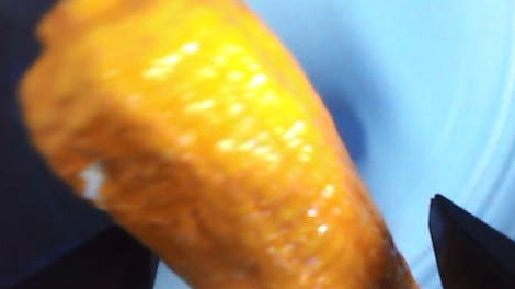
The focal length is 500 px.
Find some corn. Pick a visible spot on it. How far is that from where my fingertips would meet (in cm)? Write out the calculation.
Where the fingertips would meet: pixel (302, 211), depth ≈ 12.3 cm
Corn: pixel (213, 157), depth ≈ 8.6 cm
Forward = object depth − fingertip depth = 8.6 − 12.3 = -3.7 cm
Right of the fingertips ≈ -1.6 cm
Down from the fingertips ≈ -1.8 cm
Straight-line distance = √(forward² + right² + down²) = √((-3.7)² + (-1.6)² + (-1.8)²) = 4.4 cm
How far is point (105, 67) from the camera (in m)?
0.08
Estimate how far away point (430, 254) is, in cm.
18.2
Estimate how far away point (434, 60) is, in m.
0.17
